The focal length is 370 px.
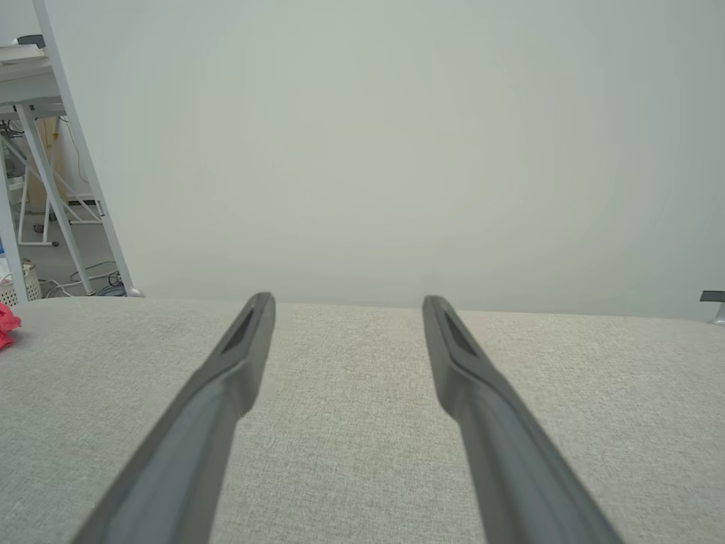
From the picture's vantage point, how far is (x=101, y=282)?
148.5cm

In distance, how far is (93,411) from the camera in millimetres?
310

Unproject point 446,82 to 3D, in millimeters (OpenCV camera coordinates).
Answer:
(125, -283, 560)

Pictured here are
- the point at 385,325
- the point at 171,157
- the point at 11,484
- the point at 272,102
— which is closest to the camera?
the point at 11,484

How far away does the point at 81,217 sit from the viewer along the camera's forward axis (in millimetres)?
2575

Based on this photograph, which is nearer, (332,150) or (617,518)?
(617,518)

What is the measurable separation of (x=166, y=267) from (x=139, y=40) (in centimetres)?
44.7

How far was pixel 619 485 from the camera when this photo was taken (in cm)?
24.7

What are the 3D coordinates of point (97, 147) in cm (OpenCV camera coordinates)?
(-54.0, -25.4, 70.6)

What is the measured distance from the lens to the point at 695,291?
0.638 metres

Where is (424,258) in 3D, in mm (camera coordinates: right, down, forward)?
(112, -24, 689)

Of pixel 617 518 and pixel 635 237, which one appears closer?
pixel 617 518

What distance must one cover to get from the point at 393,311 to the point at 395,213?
23.1 cm

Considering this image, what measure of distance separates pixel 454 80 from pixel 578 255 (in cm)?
35.1

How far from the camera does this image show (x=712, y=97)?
0.518 metres

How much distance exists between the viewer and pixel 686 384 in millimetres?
336

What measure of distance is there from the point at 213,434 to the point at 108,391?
13.78 inches

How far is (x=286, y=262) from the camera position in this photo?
0.744m

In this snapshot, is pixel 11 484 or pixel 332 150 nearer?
pixel 11 484

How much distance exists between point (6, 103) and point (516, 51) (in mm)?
1231

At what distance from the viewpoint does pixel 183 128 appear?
0.656m

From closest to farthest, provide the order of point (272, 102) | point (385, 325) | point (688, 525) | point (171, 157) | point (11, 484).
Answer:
point (688, 525), point (11, 484), point (385, 325), point (272, 102), point (171, 157)

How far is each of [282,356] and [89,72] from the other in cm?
68.0
